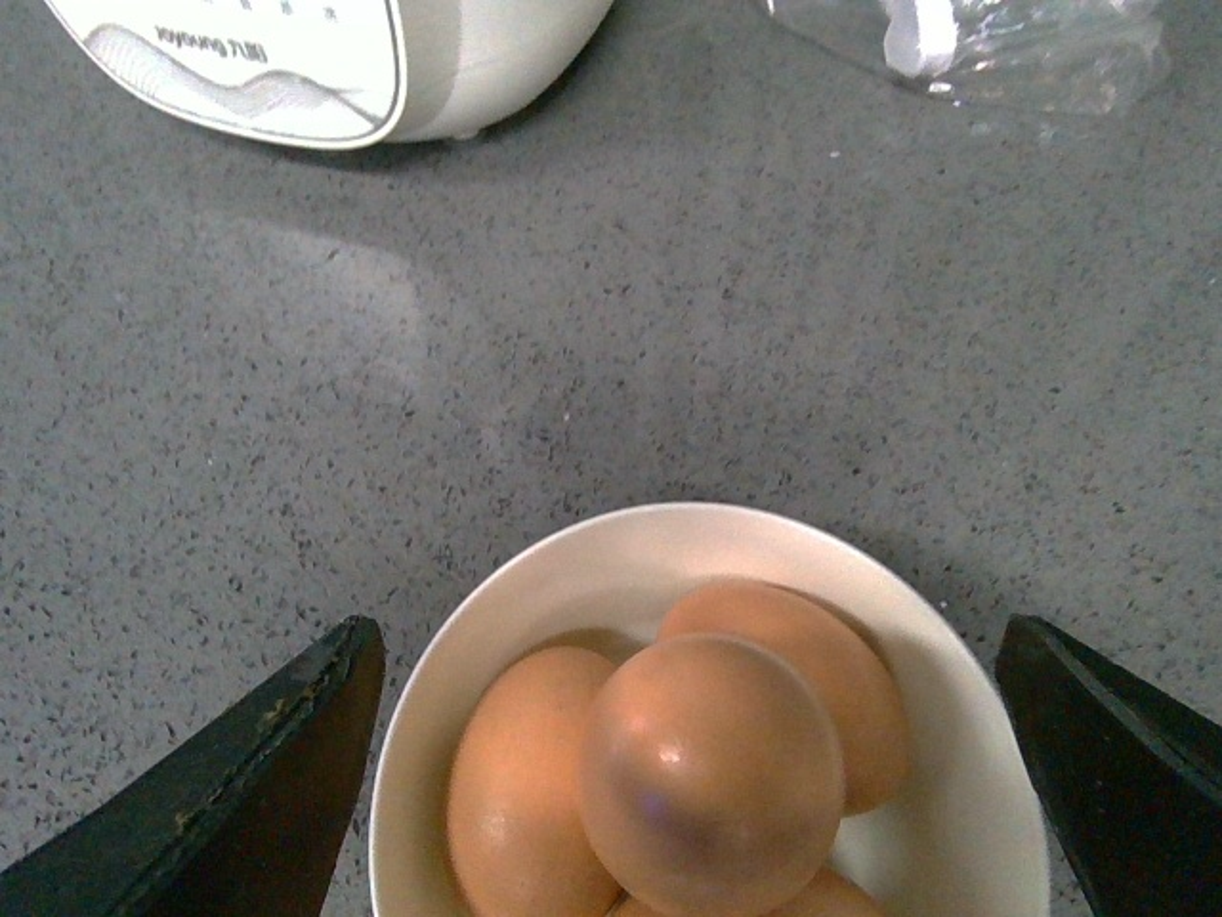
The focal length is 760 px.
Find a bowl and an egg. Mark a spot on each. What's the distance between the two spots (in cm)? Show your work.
Bowl: pixel (613, 574), depth: about 16.7 cm
Egg: pixel (711, 801), depth: about 10.3 cm
Offset across the image: about 2.6 cm
Depth offset = 16.7 - 10.3 = 6.4 cm
Distance = sqrt(offset across the image^2 + depth offset^2) = sqrt(2.6^2 + 6.4^2) = 6.9 cm
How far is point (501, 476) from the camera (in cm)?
22.5
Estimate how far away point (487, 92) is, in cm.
27.3
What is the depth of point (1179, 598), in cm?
19.9
